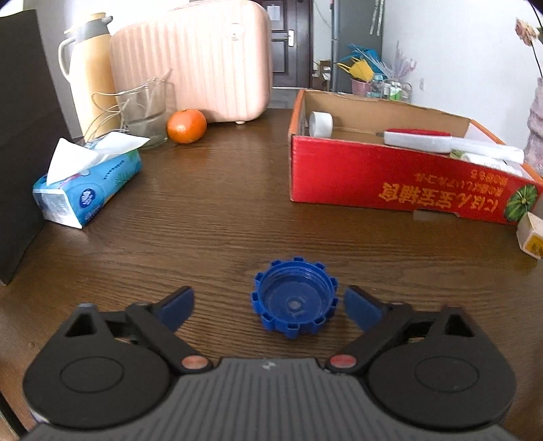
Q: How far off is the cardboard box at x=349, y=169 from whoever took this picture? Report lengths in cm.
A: The cardboard box at x=349, y=169 sits about 21.5 centimeters away.
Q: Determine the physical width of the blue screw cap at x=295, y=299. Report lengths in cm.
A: Probably around 5.2 centimeters.
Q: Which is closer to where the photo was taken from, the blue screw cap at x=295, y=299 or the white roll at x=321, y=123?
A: Looks like the blue screw cap.
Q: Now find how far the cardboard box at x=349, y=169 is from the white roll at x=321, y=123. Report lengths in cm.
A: 15.4 centimeters or so.
